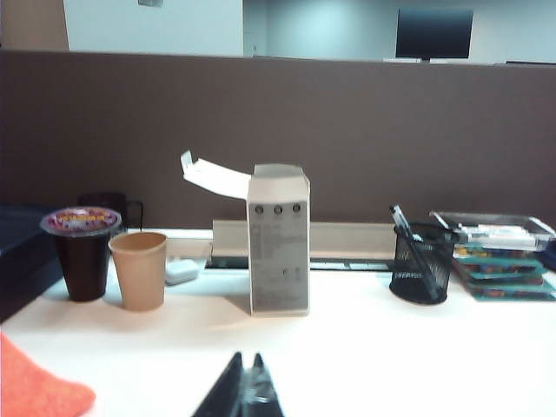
Input: How far is the point at x=219, y=201 from me, looking through this camera? (Unit: cm) Number only.
Output: 76.1
Input: How far is the paper cup @ x=139, y=268 from me, looking through this camera? (Unit: cm) Number only.
Output: 50.9
Input: How far is the cardboard box @ x=278, y=238 from me, looking through this camera? (Unit: cm) Number only.
Output: 49.5
Input: How far is the point at x=145, y=160 from me, looking through this camera? (Unit: cm) Number only.
Output: 73.5
Input: How far is the point at x=415, y=25 from me, looking through this camera? (Unit: cm) Number only.
Output: 433.4
Input: How far is the point at x=34, y=115 from me, looking through this camera? (Unit: cm) Number only.
Output: 70.8
Input: The point at x=374, y=239 and the point at x=107, y=222: which one is nearer to the camera?
Output: point at x=107, y=222
Input: If I'm looking through this camera, how far away is the point at x=439, y=29? (Unit: cm) Number only.
Output: 434.2
